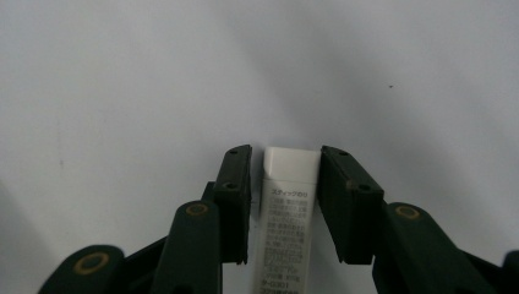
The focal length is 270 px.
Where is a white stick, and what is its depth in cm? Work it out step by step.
Location: (287, 207)
Opposite edges: (260, 220), (310, 224)
Span in the image = sqrt((310 - 260)**2 + (224 - 220)**2) = 50 px
True span ~ 1.8 cm
Distance = focal length * true span / span in the image = 270 * 1.8 / 50 = 9.7 cm
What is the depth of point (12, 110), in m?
0.11
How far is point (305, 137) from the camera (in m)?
0.12
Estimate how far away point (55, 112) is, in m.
0.11
